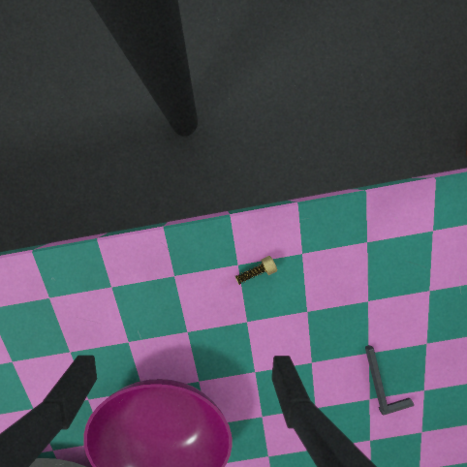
Question: Distance between end-effector fingertips and the bolt, in m? A rough figure will do. Digits only.
Answer: 0.13

Question: Estimate the distance from the fingertips to the spot at <11, 397>. Answer in m. A rough figure will do. Digits only.
Answer: 0.27

Question: How far is the hex key from the fingertips, broken down into sideways, up-down and forward-back, in m? A rough figure will do.
Answer: 0.19 right / 0.12 down / 0.12 forward

Question: The bowl located at <158, 439> — how much sideways and how much up or down to line up, in m? A rough figure will do.
Answer: 0.05 left / 0.19 down

Question: How should I move — left/right, up/down — so the gripper aims at the spot at <68, 265>, in m? A rough figure will do.
Answer: 0.11 left / 0.01 up

Question: whats the distance gripper tips -> the spot at <295, 330>
Answer in m. A rough figure will do. Digits only.
Answer: 0.17

